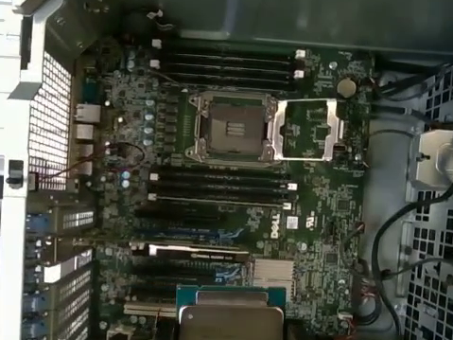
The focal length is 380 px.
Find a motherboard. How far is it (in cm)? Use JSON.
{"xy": [226, 180], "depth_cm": 39.7}
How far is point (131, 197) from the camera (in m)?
0.399
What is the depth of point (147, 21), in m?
0.359
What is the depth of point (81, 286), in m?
0.369
